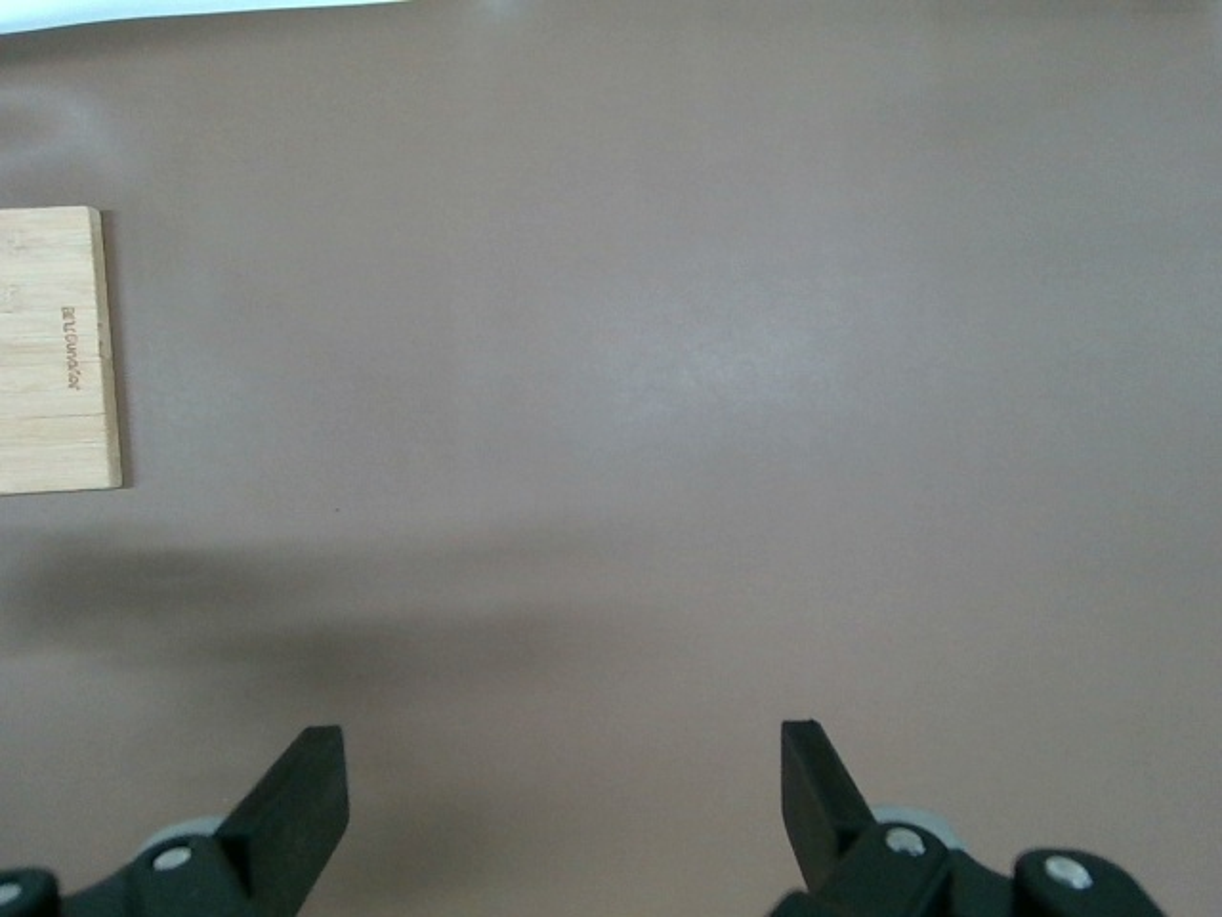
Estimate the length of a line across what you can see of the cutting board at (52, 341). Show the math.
Physical span ~ 23.9 cm
Endpoints: (45, 208), (61, 490)
Span in the image = sqrt((61 - 45)**2 + (490 - 208)**2) = 282 px
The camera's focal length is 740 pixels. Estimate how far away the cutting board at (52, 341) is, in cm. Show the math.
Depth = focal length * physical span / span in the image = 740 * 23.9 / 282 = 62.7 cm
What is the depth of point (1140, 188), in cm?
62.9
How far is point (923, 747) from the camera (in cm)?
65.1
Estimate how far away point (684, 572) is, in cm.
64.5
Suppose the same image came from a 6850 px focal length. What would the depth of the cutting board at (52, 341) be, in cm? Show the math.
Depth = focal length * physical span / span in the image = 6850 * 23.9 / 282 = 580.5 cm
